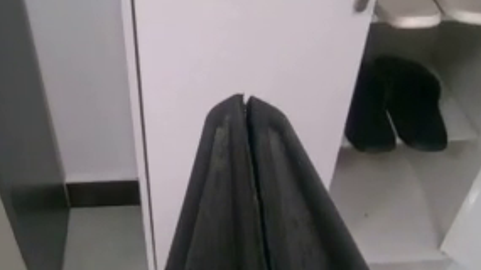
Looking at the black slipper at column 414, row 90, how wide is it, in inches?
Maybe 3.4 inches.
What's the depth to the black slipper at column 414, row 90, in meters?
Maybe 0.865 meters.
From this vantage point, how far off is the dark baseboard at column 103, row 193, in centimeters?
It's 116.8 centimeters away.
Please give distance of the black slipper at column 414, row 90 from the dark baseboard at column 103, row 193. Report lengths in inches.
It's about 25.3 inches.
